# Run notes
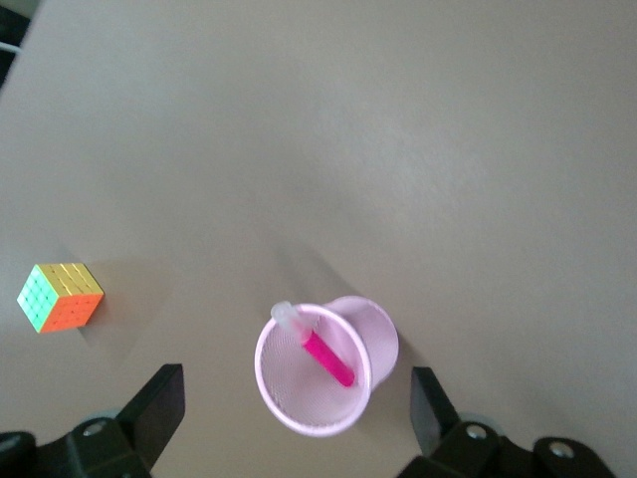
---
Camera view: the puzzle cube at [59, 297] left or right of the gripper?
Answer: left
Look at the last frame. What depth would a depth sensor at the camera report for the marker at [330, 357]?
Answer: around 30.7 centimeters
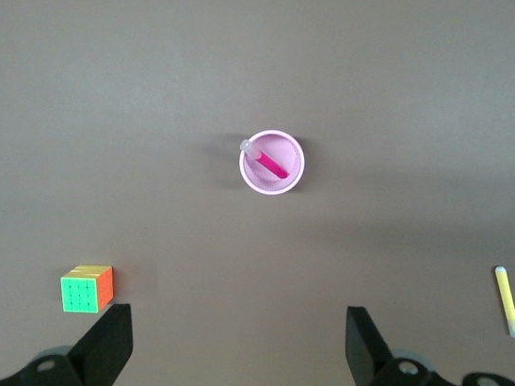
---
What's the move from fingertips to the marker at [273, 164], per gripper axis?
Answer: 2.8 centimeters to the right, 6.7 centimeters up, 39.4 centimeters forward
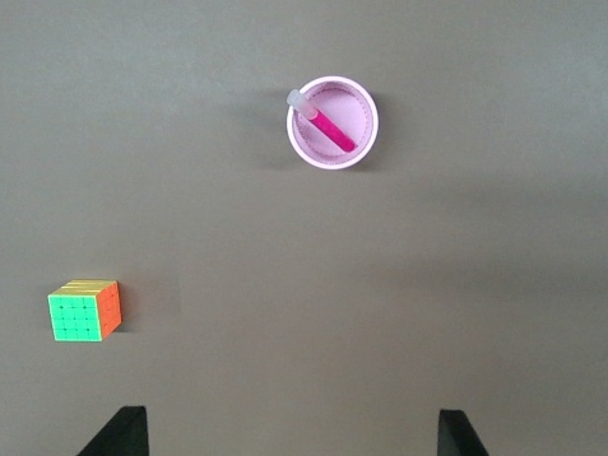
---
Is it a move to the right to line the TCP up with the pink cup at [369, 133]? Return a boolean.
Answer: true
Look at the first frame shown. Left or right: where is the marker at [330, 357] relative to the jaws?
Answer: right
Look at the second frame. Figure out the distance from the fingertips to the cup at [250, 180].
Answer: around 37.1 centimeters
